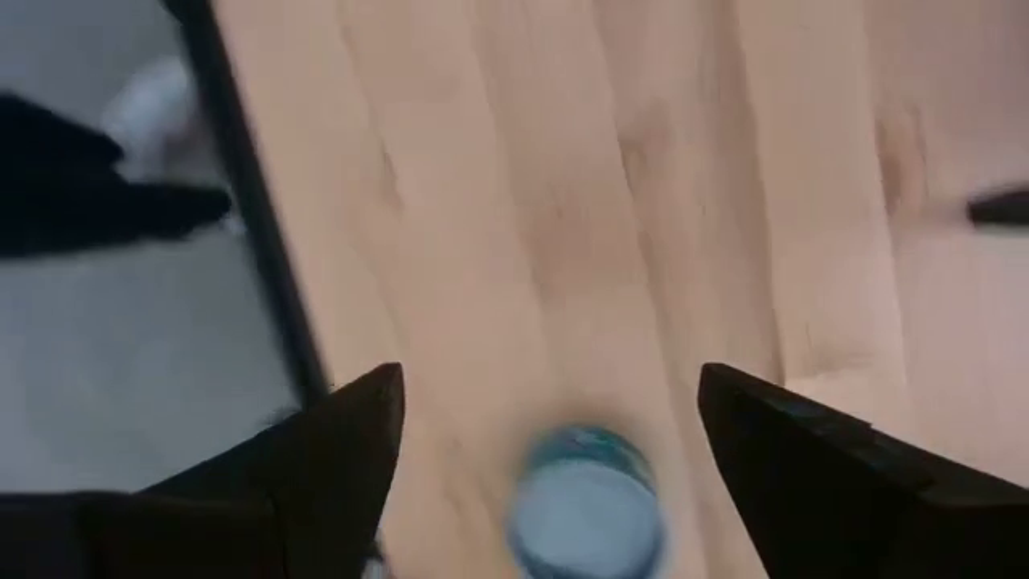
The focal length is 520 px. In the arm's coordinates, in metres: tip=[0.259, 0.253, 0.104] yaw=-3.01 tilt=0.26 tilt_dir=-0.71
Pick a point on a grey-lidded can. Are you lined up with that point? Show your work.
Grey-lidded can: at (584, 517)
Going straight down, the gripper lands at: (582, 298)
Gap right in the image ≈ 0.005 m
Gap up in the image ≈ -0.077 m
Image right, in the arm's axes = (cos(yaw), sin(yaw)) = (cos(-3.01), sin(-3.01)) = (-0.991, -0.131)
Image up, in the arm's axes = (-sin(yaw), cos(yaw)) = (0.131, -0.991)
Move = gap right × image right + gap up × image up = 0.005 × (-0.991, -0.131) + (-0.077) × (0.131, -0.991) = (-0.015, 0.076) m
Target = tip + move = (0.259, 0.253) + (-0.015, 0.076) = (0.244, 0.329) m
Distance to move = √((-0.015)² + 0.076²) = 0.077 m
Lined up (within 0.02 m)? 0.077 ≥ 0.02, so no
